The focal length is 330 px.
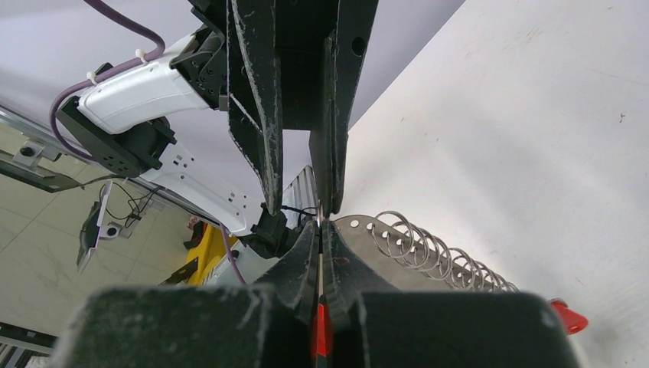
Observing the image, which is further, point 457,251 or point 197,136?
point 197,136

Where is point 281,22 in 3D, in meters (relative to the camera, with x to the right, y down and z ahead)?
(-0.021, -0.080, 0.160)

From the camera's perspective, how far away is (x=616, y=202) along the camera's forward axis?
29.2 centimetres

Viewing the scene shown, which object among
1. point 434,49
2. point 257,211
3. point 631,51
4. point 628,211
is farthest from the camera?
point 434,49

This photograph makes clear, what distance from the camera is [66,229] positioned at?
2.629 meters

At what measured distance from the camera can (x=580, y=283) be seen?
11.11 inches

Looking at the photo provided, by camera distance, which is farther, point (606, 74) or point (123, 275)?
point (123, 275)

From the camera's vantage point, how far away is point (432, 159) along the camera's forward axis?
0.522m

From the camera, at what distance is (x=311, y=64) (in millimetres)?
176

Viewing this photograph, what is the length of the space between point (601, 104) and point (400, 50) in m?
0.490

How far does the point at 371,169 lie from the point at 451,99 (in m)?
0.190

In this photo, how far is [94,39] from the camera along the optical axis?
25.83 inches

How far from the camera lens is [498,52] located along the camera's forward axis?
52.5cm

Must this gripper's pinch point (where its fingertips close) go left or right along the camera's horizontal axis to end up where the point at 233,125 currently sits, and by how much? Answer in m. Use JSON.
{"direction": "left", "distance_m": 0.051}

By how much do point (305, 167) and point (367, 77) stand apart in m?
0.282

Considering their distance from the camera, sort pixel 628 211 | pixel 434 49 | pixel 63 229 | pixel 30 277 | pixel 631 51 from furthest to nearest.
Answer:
pixel 63 229
pixel 30 277
pixel 434 49
pixel 631 51
pixel 628 211

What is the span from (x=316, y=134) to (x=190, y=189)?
16.07 inches

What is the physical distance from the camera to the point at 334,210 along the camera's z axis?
0.504ft

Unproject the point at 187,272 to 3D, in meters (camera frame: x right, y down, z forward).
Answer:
(-1.193, 0.740, 2.850)

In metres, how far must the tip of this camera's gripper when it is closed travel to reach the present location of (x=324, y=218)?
0.004

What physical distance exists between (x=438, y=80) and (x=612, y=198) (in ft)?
1.271

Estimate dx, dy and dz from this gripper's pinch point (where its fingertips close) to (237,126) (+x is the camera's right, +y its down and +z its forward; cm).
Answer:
(-4.9, -5.3, 4.1)

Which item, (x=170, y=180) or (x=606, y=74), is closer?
(x=606, y=74)

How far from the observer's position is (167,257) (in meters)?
3.108

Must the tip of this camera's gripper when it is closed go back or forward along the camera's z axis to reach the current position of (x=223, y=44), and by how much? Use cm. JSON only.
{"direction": "forward", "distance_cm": 13.5}

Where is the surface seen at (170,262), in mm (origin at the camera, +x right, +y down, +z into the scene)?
(-1457, 712, 3100)

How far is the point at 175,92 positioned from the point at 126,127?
11.9 cm
